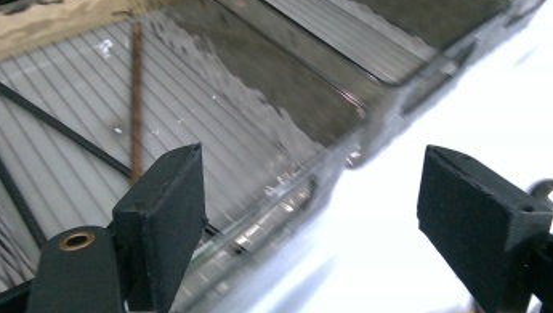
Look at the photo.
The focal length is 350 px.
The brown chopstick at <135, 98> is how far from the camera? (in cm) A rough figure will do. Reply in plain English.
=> The camera sees the brown chopstick at <135, 98> at a depth of 25 centimetres.
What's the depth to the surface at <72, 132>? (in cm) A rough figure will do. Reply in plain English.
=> Relative to the camera, the surface at <72, 132> sits at a depth of 23 centimetres.
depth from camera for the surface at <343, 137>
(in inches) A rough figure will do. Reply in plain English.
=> The surface at <343, 137> has a depth from the camera of 6 inches.
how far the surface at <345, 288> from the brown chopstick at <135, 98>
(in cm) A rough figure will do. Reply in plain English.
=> The segment joining the surface at <345, 288> and the brown chopstick at <135, 98> has a length of 19 centimetres.
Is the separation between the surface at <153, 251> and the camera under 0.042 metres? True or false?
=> False
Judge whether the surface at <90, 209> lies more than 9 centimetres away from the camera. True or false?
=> True
